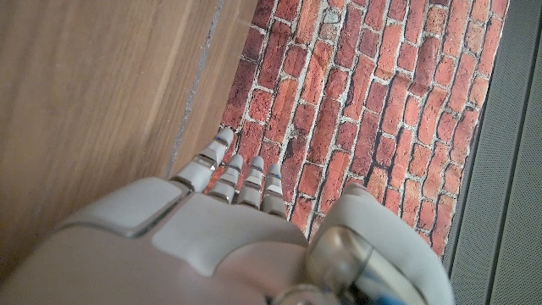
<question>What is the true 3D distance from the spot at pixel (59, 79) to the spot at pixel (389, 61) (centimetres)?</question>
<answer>76.8 centimetres</answer>
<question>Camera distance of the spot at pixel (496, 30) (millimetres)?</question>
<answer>673 millimetres</answer>
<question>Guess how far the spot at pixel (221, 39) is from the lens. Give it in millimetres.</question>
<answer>345 millimetres</answer>
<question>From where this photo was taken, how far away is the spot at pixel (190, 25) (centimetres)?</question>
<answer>22.5 centimetres</answer>
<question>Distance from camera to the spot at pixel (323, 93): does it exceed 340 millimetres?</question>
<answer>yes</answer>
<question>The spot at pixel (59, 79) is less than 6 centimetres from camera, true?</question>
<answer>no</answer>
